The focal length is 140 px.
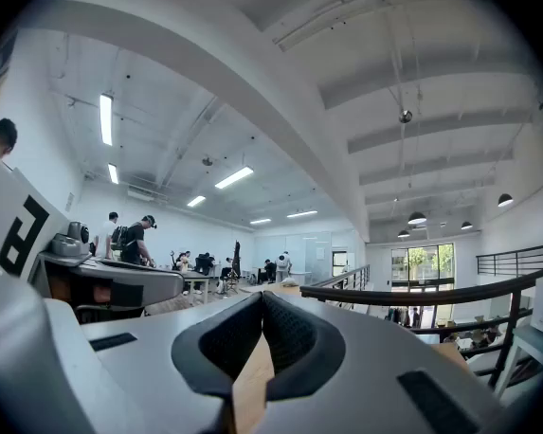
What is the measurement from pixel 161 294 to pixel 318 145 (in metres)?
1.720

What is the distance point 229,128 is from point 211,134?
0.452m

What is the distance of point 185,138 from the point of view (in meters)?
2.613

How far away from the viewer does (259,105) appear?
831 mm

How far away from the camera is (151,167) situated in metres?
3.458

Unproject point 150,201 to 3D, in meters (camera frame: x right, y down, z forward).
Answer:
(-4.508, -0.632, 4.337)

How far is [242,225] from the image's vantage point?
6.601 metres

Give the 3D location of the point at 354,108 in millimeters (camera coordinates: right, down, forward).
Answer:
(1519, -1972, 2060)

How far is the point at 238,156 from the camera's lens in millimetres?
3545

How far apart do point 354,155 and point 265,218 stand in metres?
4.420

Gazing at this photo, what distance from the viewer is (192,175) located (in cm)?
425.0

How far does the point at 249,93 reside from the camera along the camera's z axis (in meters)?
0.743

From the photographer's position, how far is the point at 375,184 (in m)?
3.893

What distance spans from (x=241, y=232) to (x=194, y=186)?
9.532 ft

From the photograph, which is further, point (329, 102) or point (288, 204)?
point (288, 204)

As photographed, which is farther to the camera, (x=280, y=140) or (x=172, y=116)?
(x=172, y=116)

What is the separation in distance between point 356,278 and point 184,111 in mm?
5037

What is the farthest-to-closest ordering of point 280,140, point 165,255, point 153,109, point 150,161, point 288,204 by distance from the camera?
1. point 288,204
2. point 165,255
3. point 150,161
4. point 153,109
5. point 280,140

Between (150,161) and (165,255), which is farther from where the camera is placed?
(165,255)

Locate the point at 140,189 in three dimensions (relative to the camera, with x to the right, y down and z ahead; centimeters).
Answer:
(-460.0, -104.6, 392.6)

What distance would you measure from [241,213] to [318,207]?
3487mm

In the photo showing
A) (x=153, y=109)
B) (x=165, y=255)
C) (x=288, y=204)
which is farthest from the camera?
(x=288, y=204)

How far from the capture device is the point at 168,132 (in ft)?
7.962
